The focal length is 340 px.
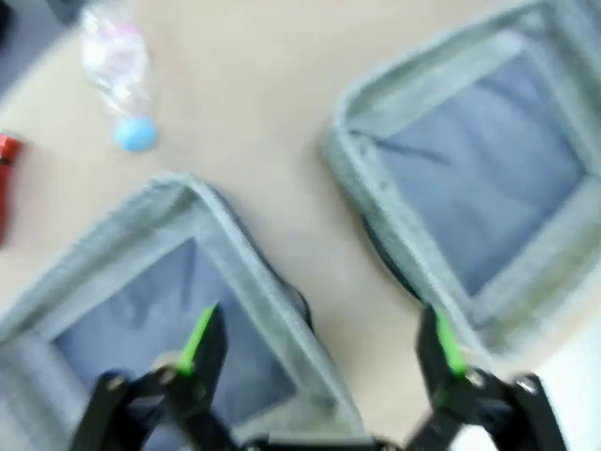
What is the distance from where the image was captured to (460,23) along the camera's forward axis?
0.282 metres

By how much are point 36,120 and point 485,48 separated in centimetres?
48.0

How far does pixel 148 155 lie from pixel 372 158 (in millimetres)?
195

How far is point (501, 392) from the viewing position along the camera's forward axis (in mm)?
81

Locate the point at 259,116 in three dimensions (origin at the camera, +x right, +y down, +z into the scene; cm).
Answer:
(-3.9, -9.7, 28.0)

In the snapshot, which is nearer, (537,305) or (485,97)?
(537,305)

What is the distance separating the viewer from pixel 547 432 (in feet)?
0.199

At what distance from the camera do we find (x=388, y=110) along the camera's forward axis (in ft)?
0.882

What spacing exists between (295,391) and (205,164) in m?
0.209

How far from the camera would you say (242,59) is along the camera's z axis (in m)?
0.281

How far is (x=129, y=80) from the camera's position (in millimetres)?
281

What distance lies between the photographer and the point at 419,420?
27.9 centimetres

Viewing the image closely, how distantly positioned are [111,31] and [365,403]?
0.457m

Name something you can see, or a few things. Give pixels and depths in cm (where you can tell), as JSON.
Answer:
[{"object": "bottle", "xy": [117, 70], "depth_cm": 28.2}, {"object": "red can", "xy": [5, 178]}]

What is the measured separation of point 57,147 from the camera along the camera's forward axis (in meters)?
0.280

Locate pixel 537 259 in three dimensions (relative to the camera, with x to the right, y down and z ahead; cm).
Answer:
(22.3, 2.8, 27.3)

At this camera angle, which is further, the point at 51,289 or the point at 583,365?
the point at 583,365

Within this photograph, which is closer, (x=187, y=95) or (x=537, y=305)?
(x=537, y=305)
